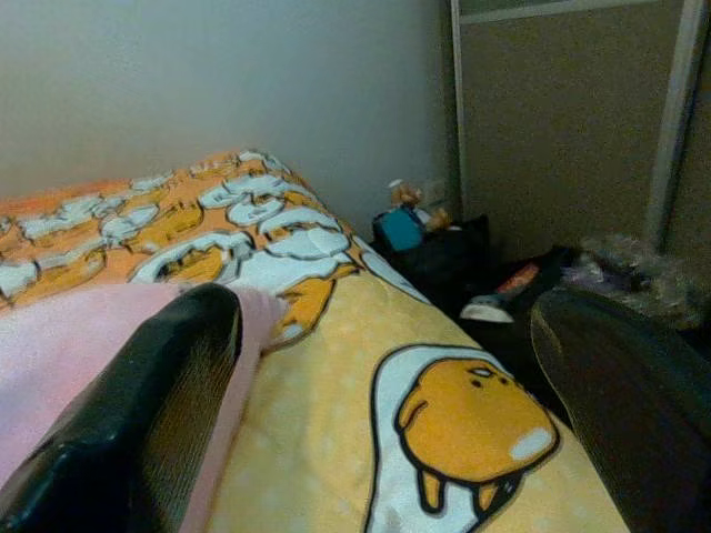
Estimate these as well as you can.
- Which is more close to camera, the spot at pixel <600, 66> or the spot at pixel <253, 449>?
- the spot at pixel <253, 449>
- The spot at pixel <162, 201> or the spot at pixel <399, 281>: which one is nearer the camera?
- the spot at pixel <399, 281>
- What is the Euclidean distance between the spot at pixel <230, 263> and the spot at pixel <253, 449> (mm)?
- about 317 millimeters
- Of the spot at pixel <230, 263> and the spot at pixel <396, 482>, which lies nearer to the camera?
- the spot at pixel <396, 482>
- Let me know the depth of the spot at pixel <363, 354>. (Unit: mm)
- about 393 millimeters
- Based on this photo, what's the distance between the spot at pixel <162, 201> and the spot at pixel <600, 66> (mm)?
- about 921 millimeters
